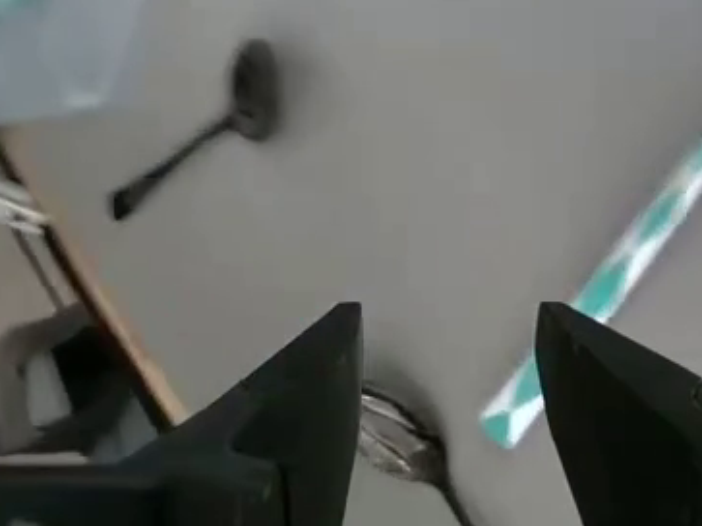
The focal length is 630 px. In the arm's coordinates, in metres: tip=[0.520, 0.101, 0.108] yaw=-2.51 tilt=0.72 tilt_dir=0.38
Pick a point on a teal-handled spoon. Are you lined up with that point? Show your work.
Teal-handled spoon: at (664, 231)
Spot straight below the gripper: (649, 247)
Gap right in the image ~ 0.003 m
Gap up in the image ~ 0.005 m
Image right, in the arm's axes = (cos(yaw), sin(yaw)) = (cos(-2.51), sin(-2.51)) = (-0.807, -0.590)
Image up, in the arm's axes = (-sin(yaw), cos(yaw)) = (0.590, -0.807)
Move = gap right * image right + gap up * image up = 0.003 * (-0.807, -0.590) + 0.005 * (0.590, -0.807) = (0.001, -0.006) m
New position = tip + move = (0.520, 0.101) + (0.001, -0.006) = (0.521, 0.095) m
Length of the move = sqrt(0.001**2 + (-0.006)**2) = 0.006 m
Lined up (within 0.02 m)? 0.006 < 0.02, so yes
